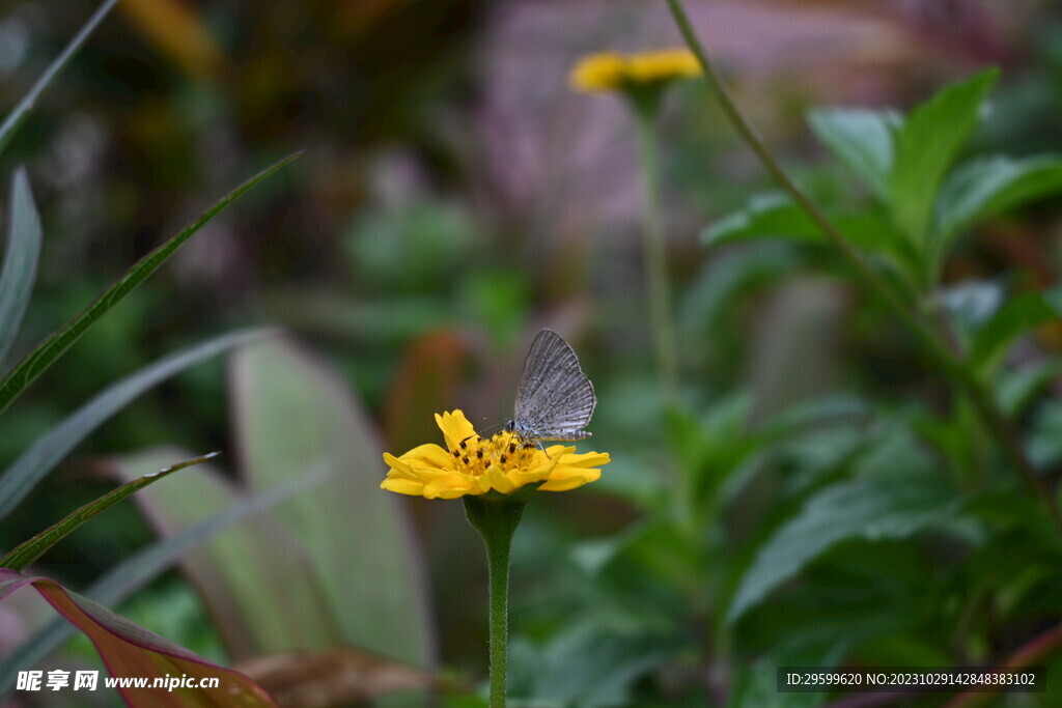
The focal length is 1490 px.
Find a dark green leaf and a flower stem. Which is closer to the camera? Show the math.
Dark green leaf: pixel (841, 526), depth ≈ 31.3 cm
Flower stem: pixel (655, 250), depth ≈ 39.3 cm
Comparison: 31.3 < 39.3
Answer: dark green leaf
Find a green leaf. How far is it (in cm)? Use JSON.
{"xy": [337, 509], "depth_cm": 38.6}
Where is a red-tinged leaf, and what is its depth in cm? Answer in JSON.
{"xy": [238, 562], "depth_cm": 35.6}
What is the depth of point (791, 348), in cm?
45.2
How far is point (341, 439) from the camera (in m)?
0.399
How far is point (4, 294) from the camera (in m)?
0.267
